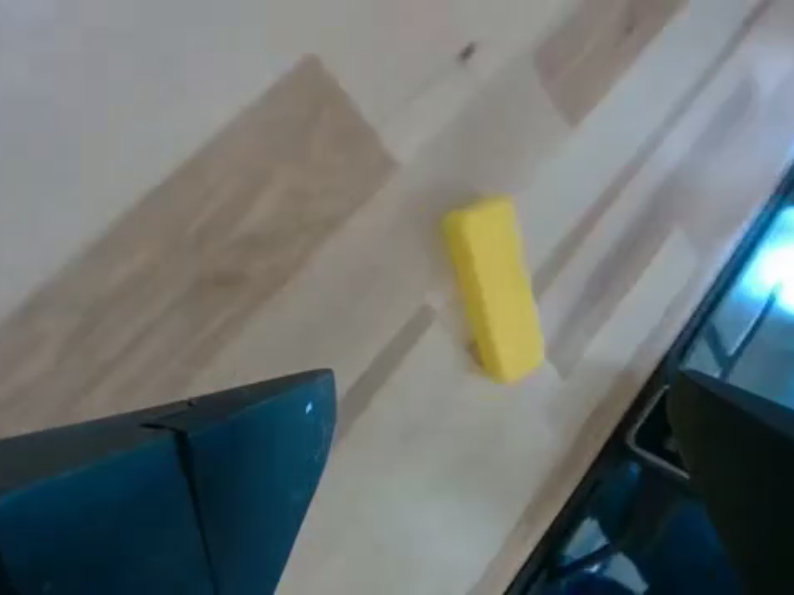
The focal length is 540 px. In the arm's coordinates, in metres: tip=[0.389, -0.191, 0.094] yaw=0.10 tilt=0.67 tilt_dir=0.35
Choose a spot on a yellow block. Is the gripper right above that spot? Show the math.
Yellow block: pixel (482, 237)
Going straight down, the gripper lands at: (319, 317)
Gap right in the image ~ 0.058 m
Gap up in the image ~ 0.025 m
Image right, in the arm's axes = (cos(yaw), sin(yaw)) = (cos(0.10), sin(0.10)) = (0.995, 0.100)
Image up, in the arm's axes = (-sin(yaw), cos(yaw)) = (-0.100, 0.995)
Move = gap right * image right + gap up * image up = 0.058 * (0.995, 0.100) + 0.025 * (-0.100, 0.995) = (0.055, 0.031) m
New position = tip + move = (0.389, -0.191) + (0.055, 0.031) = (0.444, -0.160) m
Length of the move = sqrt(0.055**2 + 0.031**2) = 0.063 m
Lined up (within 0.02 m)? 0.063 >= 0.02, so no
